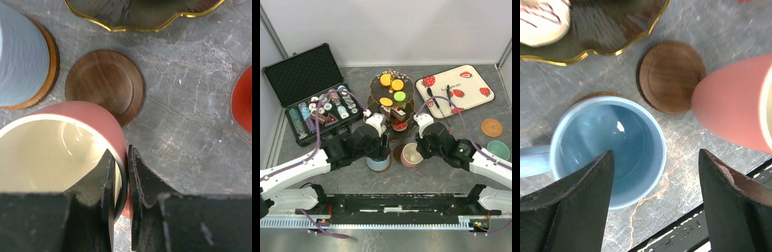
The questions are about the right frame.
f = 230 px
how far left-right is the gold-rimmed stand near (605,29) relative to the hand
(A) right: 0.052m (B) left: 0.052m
B

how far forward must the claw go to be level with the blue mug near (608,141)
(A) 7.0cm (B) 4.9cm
A

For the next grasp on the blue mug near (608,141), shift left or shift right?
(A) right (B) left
B

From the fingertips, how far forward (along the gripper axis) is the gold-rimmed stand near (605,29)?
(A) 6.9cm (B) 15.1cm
B

